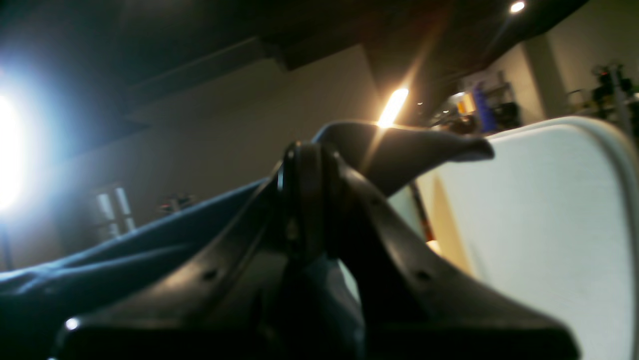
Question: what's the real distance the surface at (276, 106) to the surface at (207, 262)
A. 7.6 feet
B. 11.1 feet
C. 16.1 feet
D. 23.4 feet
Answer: B. 11.1 feet

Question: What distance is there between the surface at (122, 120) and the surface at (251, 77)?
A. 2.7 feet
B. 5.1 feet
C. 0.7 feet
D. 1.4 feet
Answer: B. 5.1 feet

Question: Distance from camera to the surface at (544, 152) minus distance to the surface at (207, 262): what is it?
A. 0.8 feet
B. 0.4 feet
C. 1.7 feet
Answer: A. 0.8 feet

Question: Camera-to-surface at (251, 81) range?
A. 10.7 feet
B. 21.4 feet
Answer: A. 10.7 feet

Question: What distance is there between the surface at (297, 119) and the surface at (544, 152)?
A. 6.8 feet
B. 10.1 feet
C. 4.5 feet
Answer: B. 10.1 feet

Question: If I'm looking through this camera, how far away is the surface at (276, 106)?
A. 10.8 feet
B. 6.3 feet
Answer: A. 10.8 feet

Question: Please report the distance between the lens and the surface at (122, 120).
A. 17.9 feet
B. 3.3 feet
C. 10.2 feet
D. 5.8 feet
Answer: C. 10.2 feet

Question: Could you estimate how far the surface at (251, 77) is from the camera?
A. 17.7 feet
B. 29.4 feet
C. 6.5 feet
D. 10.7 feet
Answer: D. 10.7 feet

